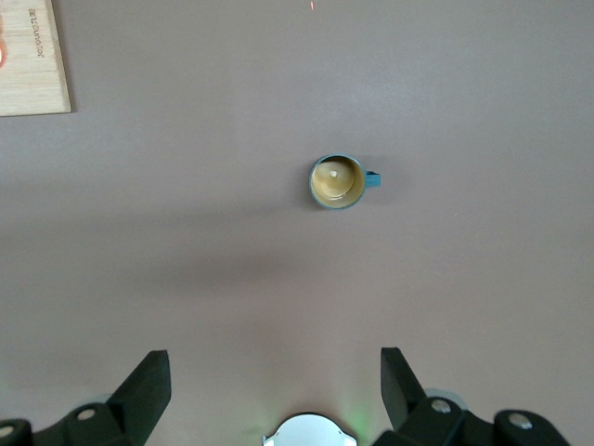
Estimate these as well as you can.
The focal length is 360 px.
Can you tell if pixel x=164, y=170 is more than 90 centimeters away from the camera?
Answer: no
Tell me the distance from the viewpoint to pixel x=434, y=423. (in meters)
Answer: Roughly 0.098 meters from the viewpoint.
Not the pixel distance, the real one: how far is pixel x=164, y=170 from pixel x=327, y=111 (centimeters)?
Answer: 29.6 centimeters or so.
